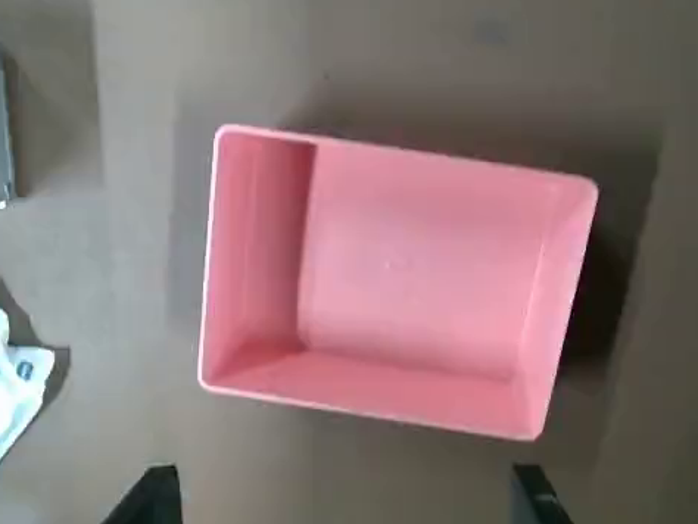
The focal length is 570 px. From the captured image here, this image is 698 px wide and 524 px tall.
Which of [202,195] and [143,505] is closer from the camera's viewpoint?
[143,505]

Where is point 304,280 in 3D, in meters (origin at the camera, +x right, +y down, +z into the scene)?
(-0.046, 0.019, 0.601)

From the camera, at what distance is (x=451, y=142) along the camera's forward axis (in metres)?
0.556

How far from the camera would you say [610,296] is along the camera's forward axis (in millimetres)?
571

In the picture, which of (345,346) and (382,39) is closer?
(382,39)

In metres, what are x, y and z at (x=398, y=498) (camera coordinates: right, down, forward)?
(0.057, 0.273, 0.651)

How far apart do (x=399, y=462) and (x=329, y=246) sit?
0.856 feet

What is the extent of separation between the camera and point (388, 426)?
0.631 meters

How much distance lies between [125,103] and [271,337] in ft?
0.921

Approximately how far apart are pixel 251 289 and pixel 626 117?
408 mm

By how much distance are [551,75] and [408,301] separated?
26.1 cm

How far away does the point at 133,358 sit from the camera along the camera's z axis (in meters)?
0.651

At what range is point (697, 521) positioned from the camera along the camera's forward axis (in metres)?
0.614

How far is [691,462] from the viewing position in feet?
1.968

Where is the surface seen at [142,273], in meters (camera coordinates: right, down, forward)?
(-0.222, 0.012, 0.626)

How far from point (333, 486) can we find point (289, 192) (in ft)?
1.121

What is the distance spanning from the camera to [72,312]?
64.8 cm

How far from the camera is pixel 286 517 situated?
67.4cm

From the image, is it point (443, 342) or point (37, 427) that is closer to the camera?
point (443, 342)

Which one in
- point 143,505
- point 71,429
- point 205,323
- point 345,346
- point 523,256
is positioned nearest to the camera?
point 143,505

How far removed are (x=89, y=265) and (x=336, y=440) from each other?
1.092 ft

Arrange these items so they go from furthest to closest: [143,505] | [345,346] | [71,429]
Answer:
[71,429], [345,346], [143,505]

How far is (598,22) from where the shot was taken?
516 millimetres
